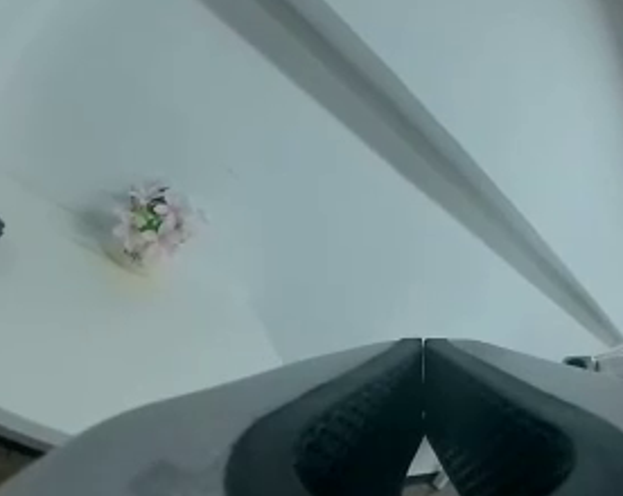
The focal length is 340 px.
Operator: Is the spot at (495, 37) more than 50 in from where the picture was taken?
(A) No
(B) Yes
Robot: (A)
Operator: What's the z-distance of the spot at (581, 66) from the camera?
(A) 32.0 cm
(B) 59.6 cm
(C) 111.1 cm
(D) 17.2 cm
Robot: (C)
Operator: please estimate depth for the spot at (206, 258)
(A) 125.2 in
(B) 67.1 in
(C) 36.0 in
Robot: (C)
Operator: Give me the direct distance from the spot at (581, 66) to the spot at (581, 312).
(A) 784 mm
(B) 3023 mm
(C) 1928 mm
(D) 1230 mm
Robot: (C)
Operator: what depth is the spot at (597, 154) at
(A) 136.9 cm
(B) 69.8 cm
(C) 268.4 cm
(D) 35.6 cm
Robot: (A)
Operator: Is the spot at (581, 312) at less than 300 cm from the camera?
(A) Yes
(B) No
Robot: (A)
